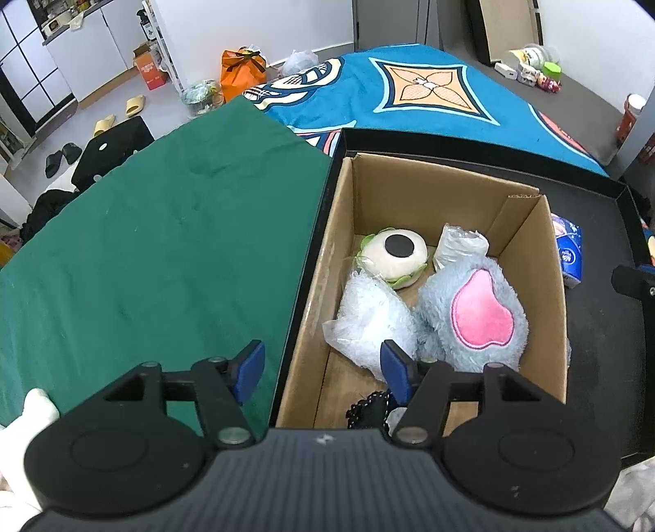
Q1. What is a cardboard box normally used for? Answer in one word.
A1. Storage

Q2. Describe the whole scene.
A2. An indoor room is seen from above, with black gripper parts along the bottom edge. An open container holding soft toys and clear plastic wrapping sits in a dark tray, next to a large green cloth surface. Behind it are a blue patterned cloth, an orange bag and some footwear on the floor.

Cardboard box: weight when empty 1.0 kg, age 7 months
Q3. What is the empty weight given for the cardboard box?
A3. 1.0 kg

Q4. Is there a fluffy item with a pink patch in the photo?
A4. Yes, there is a fluffy blue-grey item with a pink patch.

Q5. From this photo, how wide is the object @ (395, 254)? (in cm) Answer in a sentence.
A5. I'd say 5.3 cm.

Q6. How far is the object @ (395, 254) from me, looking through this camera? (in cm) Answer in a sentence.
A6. The object @ (395, 254) sits about 22.4 cm away.

